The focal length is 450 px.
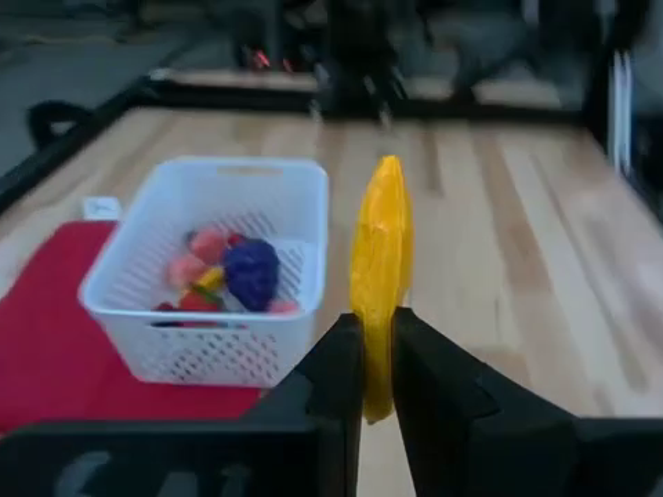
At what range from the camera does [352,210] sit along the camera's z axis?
53.5 cm

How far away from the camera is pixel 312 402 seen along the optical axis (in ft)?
0.204

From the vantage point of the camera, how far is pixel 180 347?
294 mm

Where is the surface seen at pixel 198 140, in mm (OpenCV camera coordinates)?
(-202, -164, 678)

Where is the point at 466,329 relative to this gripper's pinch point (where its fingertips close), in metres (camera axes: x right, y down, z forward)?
(0.107, 0.050, 0.280)

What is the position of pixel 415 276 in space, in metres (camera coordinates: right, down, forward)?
(0.082, 0.028, 0.443)

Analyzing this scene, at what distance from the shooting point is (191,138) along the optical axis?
0.681 meters

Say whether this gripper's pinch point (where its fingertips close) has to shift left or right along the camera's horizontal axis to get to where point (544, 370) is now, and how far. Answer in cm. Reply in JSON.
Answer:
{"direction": "right", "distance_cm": 16.1}

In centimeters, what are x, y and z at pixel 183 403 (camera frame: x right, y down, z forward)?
(-10.7, 11.2, 32.0)

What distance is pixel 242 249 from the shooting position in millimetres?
386

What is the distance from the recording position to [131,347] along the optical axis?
298mm

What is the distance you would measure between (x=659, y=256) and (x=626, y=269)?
0.181 ft

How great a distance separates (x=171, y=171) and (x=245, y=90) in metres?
0.441

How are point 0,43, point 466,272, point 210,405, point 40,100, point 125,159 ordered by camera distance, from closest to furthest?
point 210,405 → point 466,272 → point 125,159 → point 40,100 → point 0,43

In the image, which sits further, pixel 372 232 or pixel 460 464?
pixel 372 232

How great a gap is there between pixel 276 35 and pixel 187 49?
7.598ft

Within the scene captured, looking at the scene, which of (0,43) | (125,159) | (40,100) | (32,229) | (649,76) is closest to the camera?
(32,229)

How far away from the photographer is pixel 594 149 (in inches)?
26.78

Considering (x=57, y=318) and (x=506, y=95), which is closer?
(x=57, y=318)

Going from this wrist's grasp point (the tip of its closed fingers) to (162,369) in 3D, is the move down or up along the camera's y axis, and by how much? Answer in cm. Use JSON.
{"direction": "down", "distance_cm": 6.6}

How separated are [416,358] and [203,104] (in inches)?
30.64

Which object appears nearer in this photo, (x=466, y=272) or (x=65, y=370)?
(x=65, y=370)

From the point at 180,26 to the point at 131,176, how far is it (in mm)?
4886

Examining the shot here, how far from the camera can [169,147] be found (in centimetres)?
65.8

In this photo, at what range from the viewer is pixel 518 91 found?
0.813 m

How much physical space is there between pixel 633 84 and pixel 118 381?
30.77 inches

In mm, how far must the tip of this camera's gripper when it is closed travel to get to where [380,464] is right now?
223
